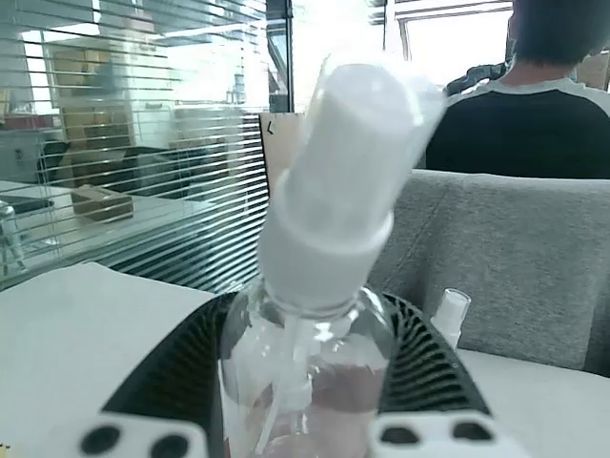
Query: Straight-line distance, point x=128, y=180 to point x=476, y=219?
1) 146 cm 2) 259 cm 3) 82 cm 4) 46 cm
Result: 3
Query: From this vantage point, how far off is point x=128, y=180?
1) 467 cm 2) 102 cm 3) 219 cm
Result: 2
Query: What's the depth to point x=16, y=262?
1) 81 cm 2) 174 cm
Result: 1
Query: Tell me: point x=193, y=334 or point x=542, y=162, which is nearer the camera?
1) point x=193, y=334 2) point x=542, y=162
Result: 1
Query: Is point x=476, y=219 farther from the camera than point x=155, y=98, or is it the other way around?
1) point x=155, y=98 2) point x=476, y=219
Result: 1
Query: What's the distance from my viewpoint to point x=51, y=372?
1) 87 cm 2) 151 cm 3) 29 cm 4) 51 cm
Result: 4
